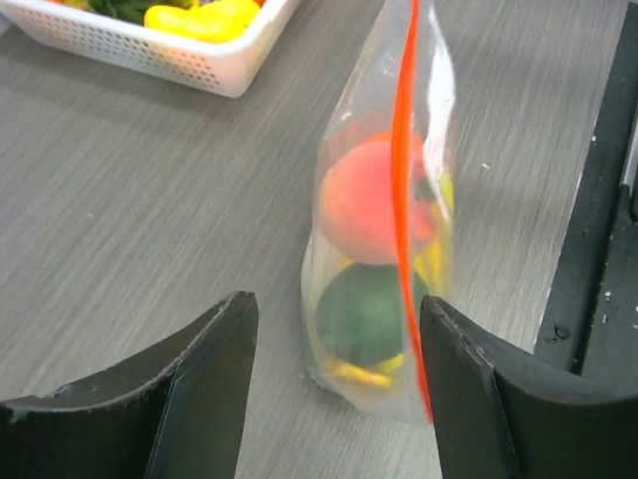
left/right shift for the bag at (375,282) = Right: 0.8 inches.
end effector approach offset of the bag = 2.9 inches.
